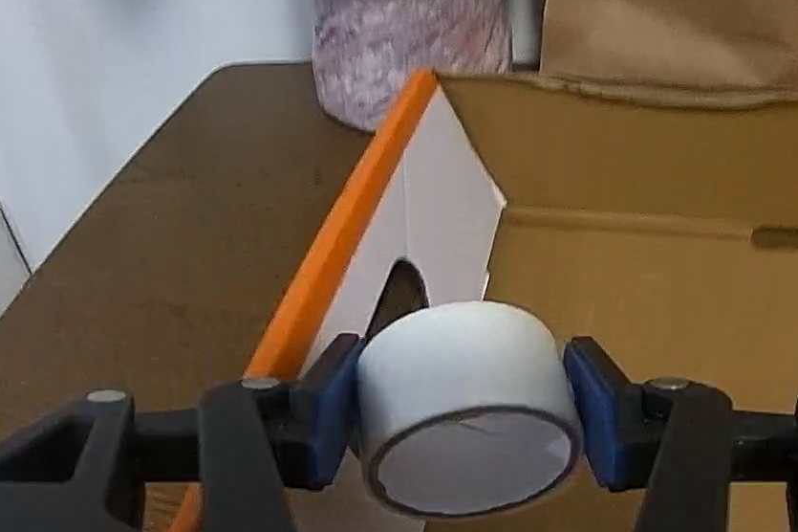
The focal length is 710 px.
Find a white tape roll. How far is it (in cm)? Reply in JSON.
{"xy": [469, 416], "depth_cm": 11.4}
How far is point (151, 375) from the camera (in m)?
0.238
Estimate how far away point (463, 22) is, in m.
0.342
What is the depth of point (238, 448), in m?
0.083
